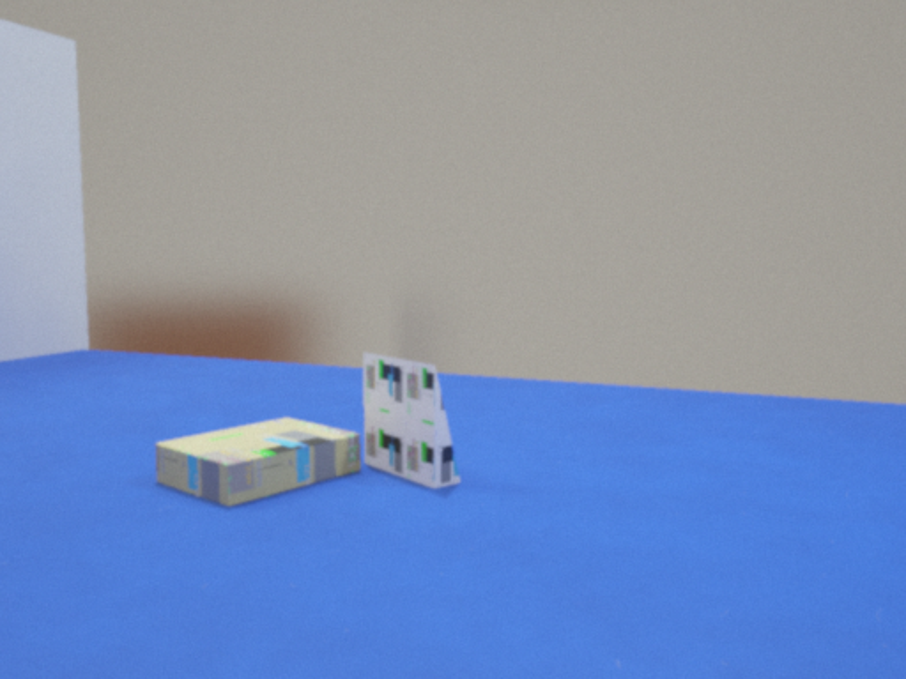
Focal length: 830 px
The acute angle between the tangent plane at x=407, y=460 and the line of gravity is 0°.
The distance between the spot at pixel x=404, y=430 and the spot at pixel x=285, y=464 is 8.4 cm.
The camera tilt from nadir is 84°.
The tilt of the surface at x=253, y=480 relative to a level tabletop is 90°.
